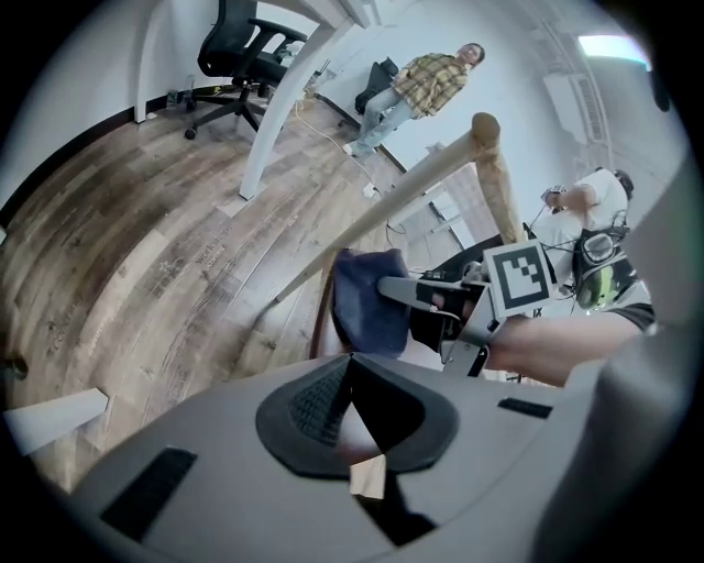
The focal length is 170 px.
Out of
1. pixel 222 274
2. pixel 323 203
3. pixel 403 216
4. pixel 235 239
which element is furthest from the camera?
pixel 403 216

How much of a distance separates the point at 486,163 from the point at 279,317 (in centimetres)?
65.1

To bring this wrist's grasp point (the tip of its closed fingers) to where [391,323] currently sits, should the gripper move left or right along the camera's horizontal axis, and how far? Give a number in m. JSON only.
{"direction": "right", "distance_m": 0.047}

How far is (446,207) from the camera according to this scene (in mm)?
2727

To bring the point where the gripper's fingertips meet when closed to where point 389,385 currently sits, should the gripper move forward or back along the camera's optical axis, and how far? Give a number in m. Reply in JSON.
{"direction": "back", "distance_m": 0.041}

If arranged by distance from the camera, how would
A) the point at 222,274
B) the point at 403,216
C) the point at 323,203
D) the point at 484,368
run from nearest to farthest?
1. the point at 484,368
2. the point at 222,274
3. the point at 323,203
4. the point at 403,216

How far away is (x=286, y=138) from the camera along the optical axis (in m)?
0.94

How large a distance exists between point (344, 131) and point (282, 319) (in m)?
2.28

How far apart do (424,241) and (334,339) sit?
72.79 inches

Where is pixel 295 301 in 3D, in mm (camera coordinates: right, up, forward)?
(-207, -96, 617)

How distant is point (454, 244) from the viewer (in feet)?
9.71

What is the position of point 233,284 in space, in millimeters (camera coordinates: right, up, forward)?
(-389, -25, 494)

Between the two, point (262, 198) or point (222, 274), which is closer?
point (222, 274)

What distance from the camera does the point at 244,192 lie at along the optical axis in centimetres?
58.9

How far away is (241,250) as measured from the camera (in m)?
0.55

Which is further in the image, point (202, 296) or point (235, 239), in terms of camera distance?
point (235, 239)

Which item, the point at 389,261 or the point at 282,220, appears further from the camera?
the point at 282,220

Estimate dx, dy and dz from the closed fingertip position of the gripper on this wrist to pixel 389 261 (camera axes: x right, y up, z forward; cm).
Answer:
(4.4, 7.4, 10.0)

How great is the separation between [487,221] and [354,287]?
1378mm

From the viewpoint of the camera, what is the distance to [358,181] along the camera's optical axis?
1306 millimetres

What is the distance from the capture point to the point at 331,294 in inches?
9.06

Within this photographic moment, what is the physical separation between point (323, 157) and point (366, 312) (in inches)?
53.37

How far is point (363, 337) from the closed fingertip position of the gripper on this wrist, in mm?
97

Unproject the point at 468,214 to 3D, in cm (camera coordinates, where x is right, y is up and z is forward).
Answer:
(87.6, 45.9, 103.2)

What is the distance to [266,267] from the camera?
588 millimetres

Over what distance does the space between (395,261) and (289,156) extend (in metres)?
1.10

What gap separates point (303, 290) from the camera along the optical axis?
2.146 ft
